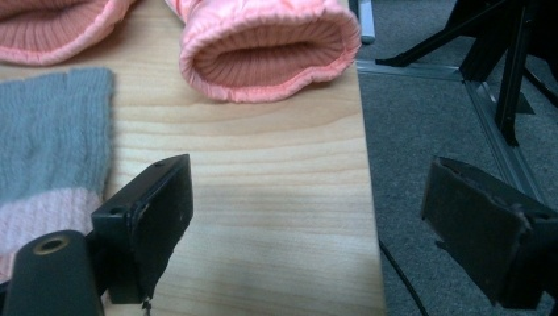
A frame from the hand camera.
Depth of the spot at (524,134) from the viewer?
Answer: About 1007 mm from the camera.
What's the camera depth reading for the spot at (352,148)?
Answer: Approximately 151 mm.
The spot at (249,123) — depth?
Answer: Looks like 162 mm.
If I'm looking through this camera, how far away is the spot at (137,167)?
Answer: It's about 142 mm away.
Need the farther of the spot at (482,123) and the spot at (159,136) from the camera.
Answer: The spot at (482,123) lies farther out.
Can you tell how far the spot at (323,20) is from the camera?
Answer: Looks like 143 mm.
